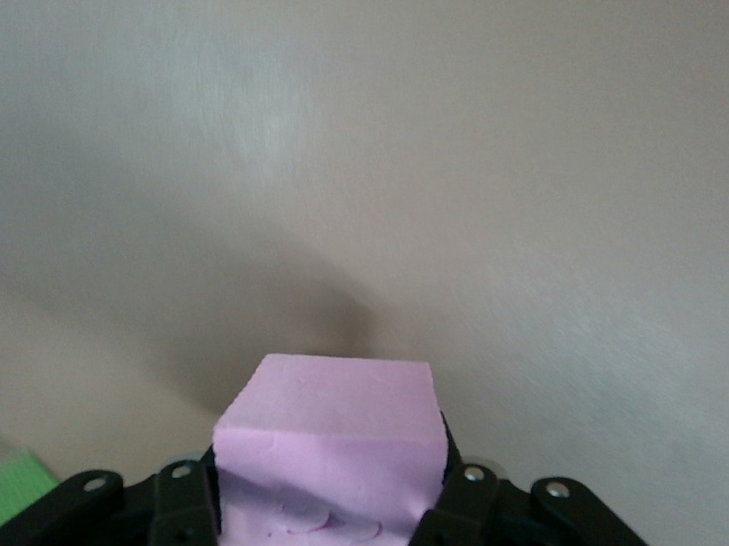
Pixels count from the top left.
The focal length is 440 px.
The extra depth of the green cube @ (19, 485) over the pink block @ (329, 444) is 87 mm.
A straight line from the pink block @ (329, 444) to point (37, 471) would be 185 mm long.
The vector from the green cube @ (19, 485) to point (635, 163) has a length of 316 mm.
